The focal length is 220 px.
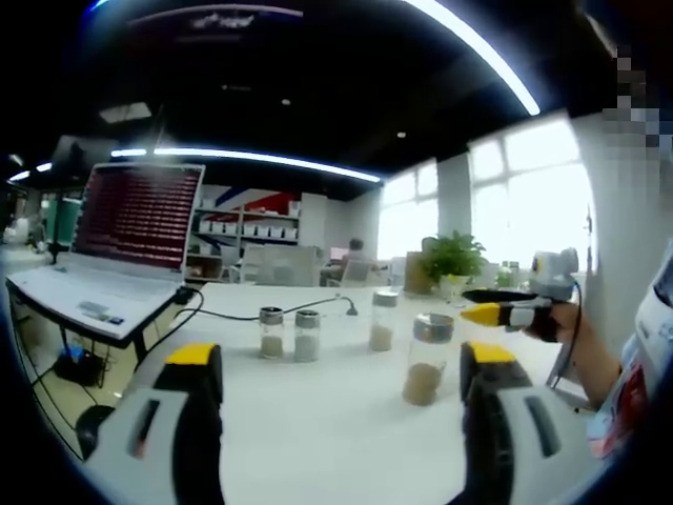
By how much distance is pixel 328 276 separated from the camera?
3.33m

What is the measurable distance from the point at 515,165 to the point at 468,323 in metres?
2.46

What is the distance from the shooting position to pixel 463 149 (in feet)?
8.58

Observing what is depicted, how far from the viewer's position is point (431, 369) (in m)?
0.23

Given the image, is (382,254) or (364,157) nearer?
(364,157)

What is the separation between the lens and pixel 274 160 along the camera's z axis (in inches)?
136.13

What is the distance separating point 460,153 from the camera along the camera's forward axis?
2687 millimetres

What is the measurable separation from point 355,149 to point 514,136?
2.53 metres

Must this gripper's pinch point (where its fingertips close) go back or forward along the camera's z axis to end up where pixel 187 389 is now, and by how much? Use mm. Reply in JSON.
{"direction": "back", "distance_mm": 70}

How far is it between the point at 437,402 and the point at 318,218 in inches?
217.43

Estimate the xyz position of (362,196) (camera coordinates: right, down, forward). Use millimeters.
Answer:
(487, -1348, 5442)

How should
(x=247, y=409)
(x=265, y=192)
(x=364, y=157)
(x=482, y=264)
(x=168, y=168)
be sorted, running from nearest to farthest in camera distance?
(x=247, y=409), (x=168, y=168), (x=482, y=264), (x=364, y=157), (x=265, y=192)

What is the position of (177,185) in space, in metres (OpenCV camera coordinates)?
(-0.343, -0.132, 0.345)

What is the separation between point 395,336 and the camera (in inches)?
20.41

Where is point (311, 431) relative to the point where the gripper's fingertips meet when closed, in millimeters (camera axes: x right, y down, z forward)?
(-32, 151, 54)

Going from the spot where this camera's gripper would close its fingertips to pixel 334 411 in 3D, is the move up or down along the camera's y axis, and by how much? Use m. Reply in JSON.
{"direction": "down", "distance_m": 0.154}

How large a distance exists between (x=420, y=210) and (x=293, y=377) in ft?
12.05

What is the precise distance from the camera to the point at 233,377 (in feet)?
0.86

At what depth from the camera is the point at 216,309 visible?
583 millimetres

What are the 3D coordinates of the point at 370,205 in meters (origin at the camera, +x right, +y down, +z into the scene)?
(0.649, -1.027, 5.065)

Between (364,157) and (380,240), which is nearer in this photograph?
(364,157)

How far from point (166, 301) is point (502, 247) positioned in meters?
2.88

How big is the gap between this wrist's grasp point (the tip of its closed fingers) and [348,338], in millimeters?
408

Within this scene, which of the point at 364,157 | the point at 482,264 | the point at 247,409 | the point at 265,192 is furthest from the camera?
the point at 265,192

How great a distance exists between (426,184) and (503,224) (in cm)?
164.6

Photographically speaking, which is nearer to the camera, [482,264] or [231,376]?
[231,376]

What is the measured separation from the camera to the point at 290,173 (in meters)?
4.96
